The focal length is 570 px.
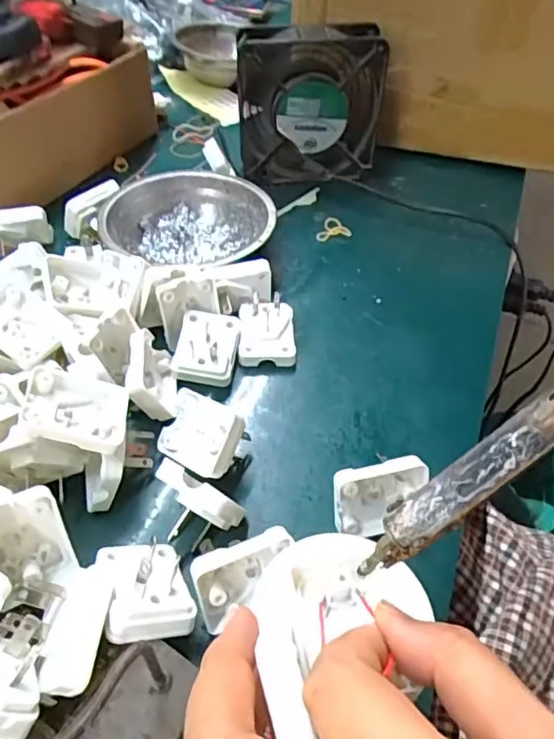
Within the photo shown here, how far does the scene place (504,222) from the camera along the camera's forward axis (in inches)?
18.97

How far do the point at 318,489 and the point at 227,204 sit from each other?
260 mm

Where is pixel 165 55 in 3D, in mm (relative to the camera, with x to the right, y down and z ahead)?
(-131, -367, 668)

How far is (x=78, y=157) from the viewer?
526 mm

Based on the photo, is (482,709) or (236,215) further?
(236,215)

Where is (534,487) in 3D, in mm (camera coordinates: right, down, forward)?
(360, 165, 800)

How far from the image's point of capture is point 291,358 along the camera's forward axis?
372 millimetres

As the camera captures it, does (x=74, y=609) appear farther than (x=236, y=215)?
No

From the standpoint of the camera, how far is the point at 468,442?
13.07 inches

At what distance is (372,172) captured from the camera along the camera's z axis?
1.732ft

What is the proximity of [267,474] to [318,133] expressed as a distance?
1.044 feet

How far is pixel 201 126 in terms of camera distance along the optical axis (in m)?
0.583

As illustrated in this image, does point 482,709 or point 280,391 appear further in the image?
point 280,391

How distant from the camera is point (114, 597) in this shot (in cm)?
24.2

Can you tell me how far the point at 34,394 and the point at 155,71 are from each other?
518mm

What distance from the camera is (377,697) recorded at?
14.0cm

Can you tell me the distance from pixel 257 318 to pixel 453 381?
13.4 centimetres

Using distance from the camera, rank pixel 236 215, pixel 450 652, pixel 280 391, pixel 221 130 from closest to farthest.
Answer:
1. pixel 450 652
2. pixel 280 391
3. pixel 236 215
4. pixel 221 130

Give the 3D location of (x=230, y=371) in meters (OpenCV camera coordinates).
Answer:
(-0.029, 0.001, 0.356)

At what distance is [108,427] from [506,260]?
345 mm

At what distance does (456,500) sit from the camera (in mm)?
170

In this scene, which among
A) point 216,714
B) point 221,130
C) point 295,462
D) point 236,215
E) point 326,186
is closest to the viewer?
point 216,714

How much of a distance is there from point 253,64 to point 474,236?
8.85 inches
